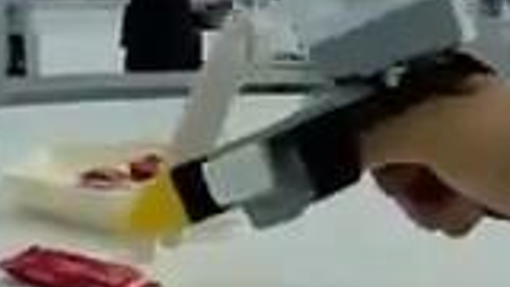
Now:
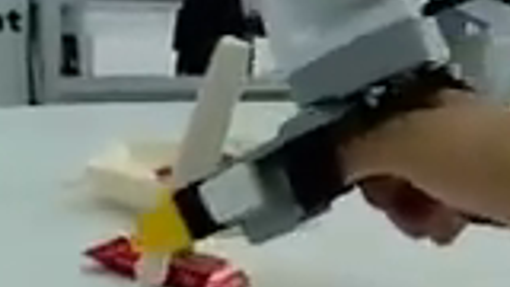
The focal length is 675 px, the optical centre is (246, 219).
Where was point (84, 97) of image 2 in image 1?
[34, 97]
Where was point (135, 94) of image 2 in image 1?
[87, 92]
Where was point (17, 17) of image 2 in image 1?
out of view
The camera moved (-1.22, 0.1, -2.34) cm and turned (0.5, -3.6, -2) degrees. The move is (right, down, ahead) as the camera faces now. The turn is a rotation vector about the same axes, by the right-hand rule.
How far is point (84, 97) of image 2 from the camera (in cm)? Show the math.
Same point in image 1: (34, 97)
Lens distortion: too large to triangulate
Depth ≈ 234.2 cm
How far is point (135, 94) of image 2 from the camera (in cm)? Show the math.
Same point in image 1: (87, 92)
Lens distortion: small
Without the rotation = (87, 92) rotated by (-0.5, 3.6, 2) degrees = (136, 95)
Disparity in x = 136 - 135 = 1 px, too small to triangulate
Depth ≈ 232.8 cm
